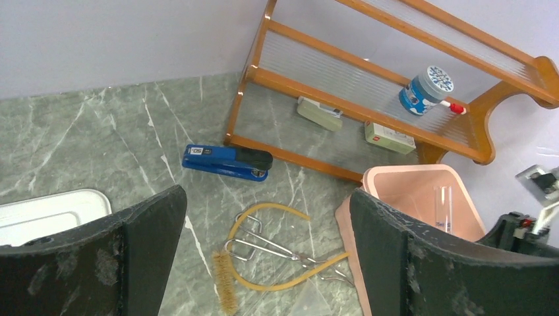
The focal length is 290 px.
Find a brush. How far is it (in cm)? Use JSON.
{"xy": [222, 260], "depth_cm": 42.2}
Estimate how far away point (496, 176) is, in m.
0.658
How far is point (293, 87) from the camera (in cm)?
44.8
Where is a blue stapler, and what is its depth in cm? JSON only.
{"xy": [239, 162], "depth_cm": 47.8}
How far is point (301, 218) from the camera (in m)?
0.522
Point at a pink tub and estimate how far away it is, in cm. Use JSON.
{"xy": [401, 184], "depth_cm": 50.8}
